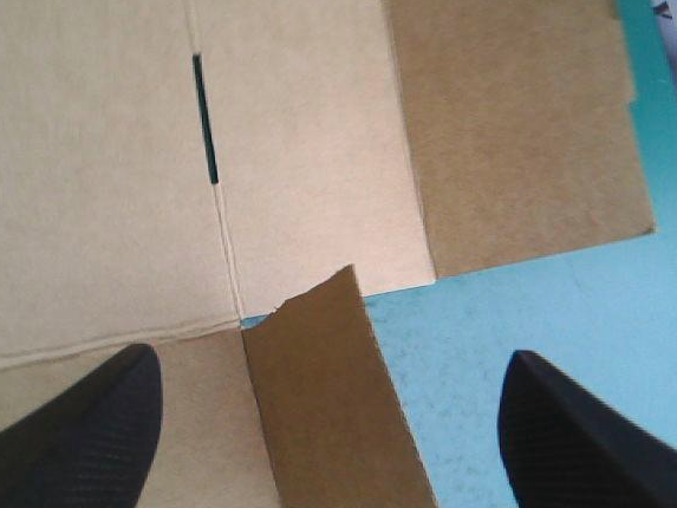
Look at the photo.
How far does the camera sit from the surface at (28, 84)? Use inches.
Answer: 9.0in.
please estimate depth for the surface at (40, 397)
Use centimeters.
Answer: 21.5cm.
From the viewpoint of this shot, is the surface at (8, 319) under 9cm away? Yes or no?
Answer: No.
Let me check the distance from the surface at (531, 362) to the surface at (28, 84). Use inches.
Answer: 8.5in.
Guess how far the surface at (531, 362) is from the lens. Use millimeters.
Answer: 113mm.
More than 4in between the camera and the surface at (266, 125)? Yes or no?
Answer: Yes.
